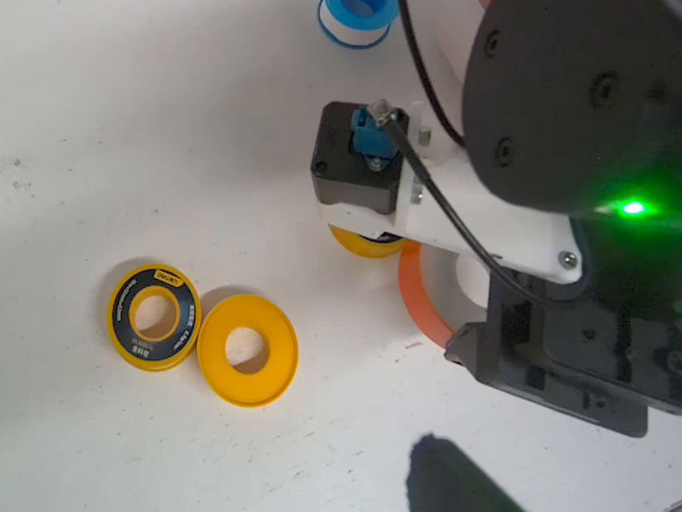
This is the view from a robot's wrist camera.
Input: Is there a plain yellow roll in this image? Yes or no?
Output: Yes
